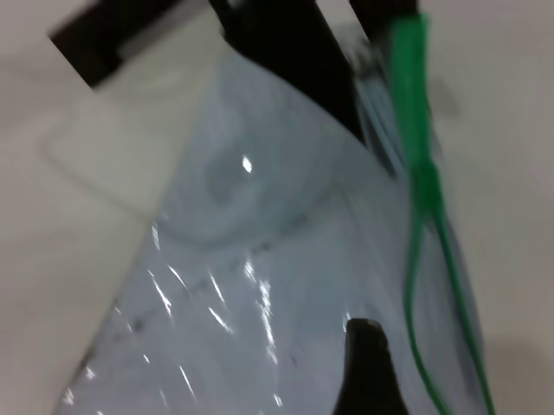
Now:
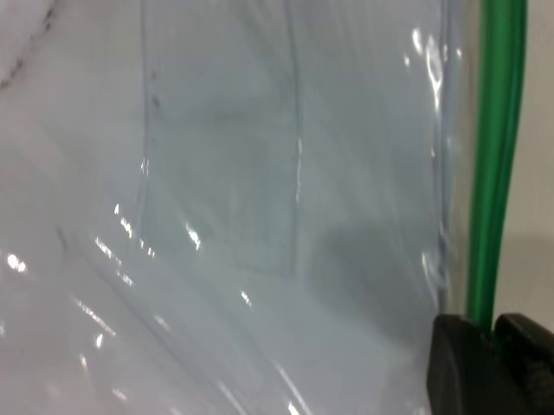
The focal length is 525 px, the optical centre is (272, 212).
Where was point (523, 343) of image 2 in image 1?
on the gripper
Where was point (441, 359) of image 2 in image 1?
on the gripper
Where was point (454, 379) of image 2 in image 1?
on the gripper
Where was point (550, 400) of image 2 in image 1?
on the gripper
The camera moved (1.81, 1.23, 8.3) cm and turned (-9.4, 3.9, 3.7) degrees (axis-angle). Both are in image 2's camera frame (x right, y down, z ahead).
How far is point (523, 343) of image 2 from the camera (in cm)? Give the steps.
In image 1: it moves with the camera, so can't triangulate
Depth by eye ≈ 11.2 cm
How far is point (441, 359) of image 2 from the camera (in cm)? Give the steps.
In image 1: it moves with the camera, so can't triangulate
Depth by eye ≈ 11.3 cm
